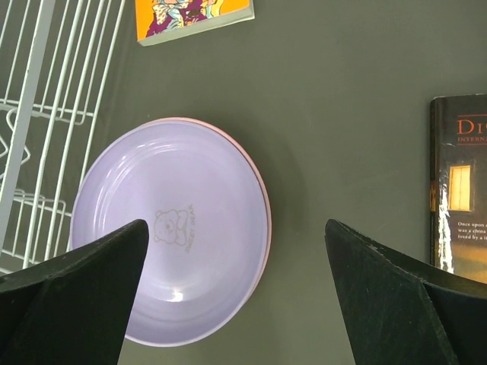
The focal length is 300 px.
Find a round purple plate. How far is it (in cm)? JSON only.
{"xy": [175, 262], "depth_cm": 29.0}
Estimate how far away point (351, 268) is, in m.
0.12
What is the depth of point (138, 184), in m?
0.30
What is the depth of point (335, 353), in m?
0.26
